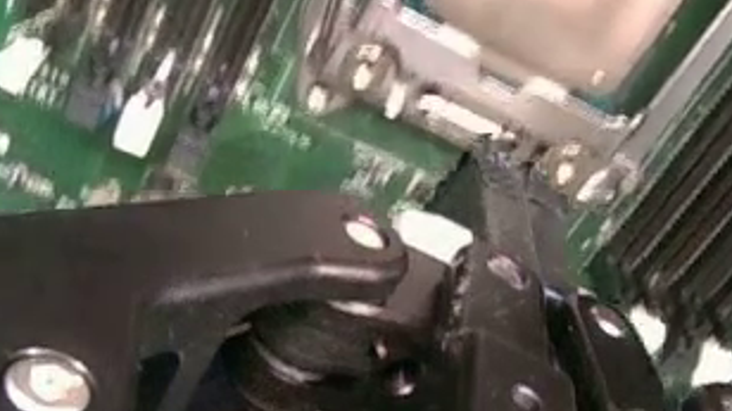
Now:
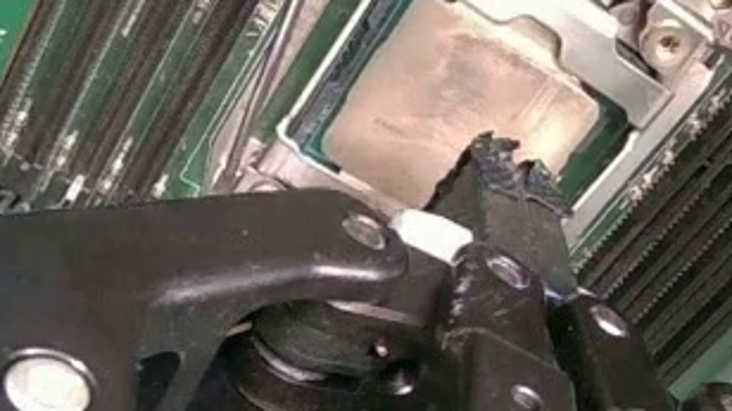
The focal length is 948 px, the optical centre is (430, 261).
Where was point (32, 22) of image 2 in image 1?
out of view
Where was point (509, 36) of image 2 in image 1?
out of view
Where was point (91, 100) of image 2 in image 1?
out of view
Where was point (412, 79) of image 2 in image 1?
out of view
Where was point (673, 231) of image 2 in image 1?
out of view
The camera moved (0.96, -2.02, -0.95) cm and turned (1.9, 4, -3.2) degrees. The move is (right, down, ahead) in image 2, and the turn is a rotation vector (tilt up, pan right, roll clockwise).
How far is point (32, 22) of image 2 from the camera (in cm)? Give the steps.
Same point in image 1: out of view, so can't triangulate
Depth ≈ 17.0 cm
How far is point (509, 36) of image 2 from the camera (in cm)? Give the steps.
Same point in image 1: out of view, so can't triangulate
Depth ≈ 17.3 cm
